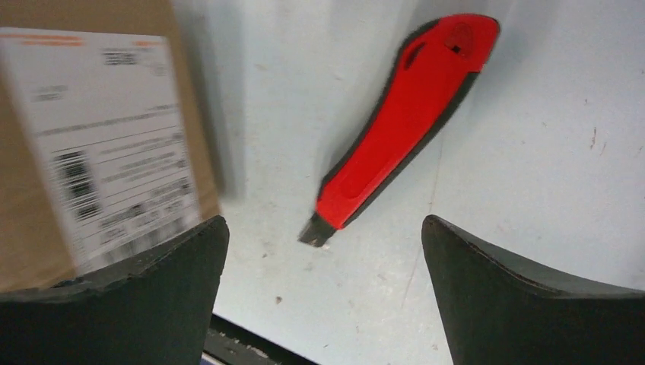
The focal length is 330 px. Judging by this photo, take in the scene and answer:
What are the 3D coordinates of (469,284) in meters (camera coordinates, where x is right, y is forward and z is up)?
(0.044, 0.100, -0.031)

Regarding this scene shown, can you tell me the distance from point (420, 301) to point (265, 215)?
0.130 m

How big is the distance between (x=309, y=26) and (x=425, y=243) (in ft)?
0.458

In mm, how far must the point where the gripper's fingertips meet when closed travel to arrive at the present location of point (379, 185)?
53

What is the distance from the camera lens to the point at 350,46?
0.187 m

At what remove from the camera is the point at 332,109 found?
205 millimetres

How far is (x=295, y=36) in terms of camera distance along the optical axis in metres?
0.199

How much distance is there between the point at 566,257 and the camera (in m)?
0.177

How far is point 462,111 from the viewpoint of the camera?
0.572ft

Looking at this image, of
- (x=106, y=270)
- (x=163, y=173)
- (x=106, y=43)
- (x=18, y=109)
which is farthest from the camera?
(x=163, y=173)

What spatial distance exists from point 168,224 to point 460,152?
0.179 metres

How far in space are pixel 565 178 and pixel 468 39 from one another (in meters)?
0.087

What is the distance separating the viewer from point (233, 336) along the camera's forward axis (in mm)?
332

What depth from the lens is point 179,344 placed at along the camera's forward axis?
0.333 ft

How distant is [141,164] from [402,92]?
0.149 metres

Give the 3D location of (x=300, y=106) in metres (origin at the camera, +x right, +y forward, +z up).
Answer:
(-0.017, 0.214, 0.050)

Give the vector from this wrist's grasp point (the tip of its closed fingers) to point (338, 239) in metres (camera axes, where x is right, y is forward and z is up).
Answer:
(0.010, 0.087, -0.023)

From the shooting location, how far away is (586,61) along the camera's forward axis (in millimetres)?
146

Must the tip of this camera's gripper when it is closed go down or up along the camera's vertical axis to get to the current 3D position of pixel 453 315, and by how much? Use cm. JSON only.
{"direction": "down", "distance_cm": 2.8}

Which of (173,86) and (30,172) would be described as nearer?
(30,172)

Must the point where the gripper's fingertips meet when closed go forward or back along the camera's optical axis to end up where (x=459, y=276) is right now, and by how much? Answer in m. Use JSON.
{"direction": "back", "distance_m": 0.043}

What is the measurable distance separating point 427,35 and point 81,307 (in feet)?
0.523

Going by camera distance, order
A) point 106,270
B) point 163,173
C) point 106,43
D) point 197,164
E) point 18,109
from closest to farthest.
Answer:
point 106,270 < point 18,109 < point 106,43 < point 163,173 < point 197,164

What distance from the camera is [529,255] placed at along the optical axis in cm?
18.5

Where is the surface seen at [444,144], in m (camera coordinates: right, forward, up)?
(0.067, 0.184, 0.022)

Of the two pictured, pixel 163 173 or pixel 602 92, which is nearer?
pixel 602 92

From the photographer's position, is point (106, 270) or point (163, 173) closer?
point (106, 270)
